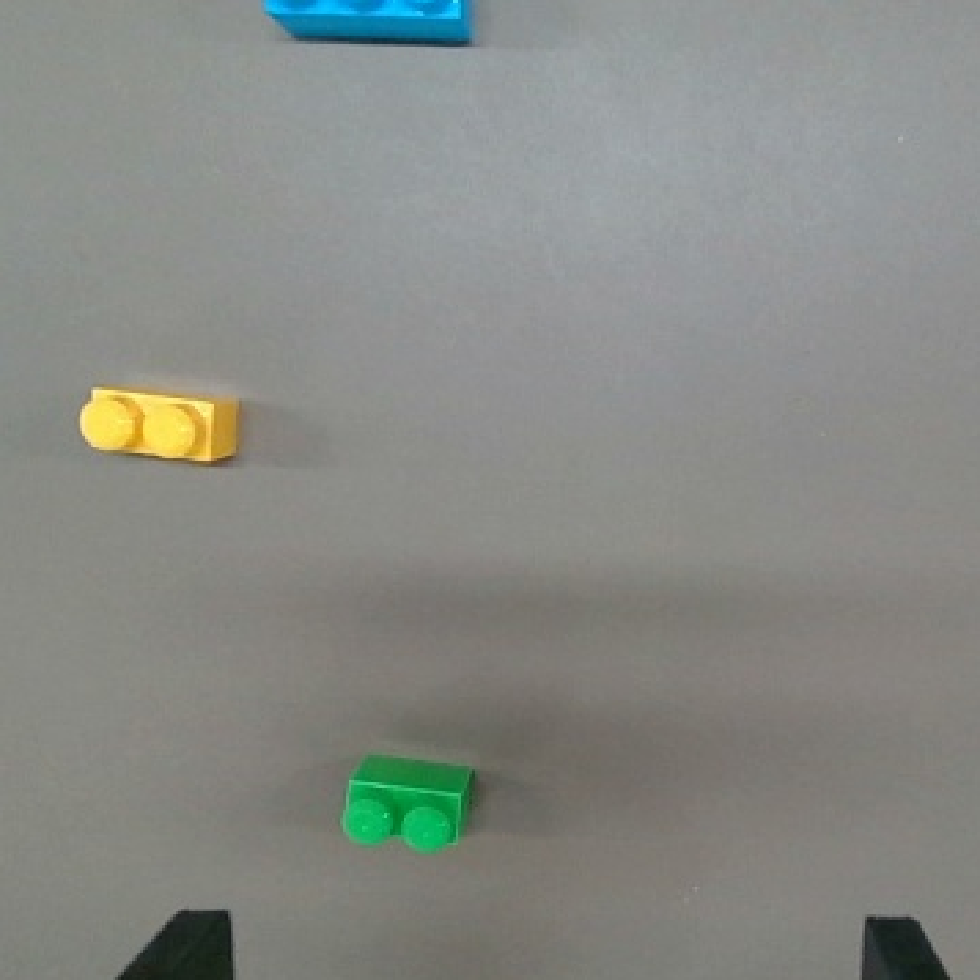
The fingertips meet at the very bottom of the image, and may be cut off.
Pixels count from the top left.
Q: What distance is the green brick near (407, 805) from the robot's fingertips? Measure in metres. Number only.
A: 0.436
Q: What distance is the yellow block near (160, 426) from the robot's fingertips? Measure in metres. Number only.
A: 0.445
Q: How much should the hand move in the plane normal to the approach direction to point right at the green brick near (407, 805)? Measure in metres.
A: left 0.106, then down 0.120
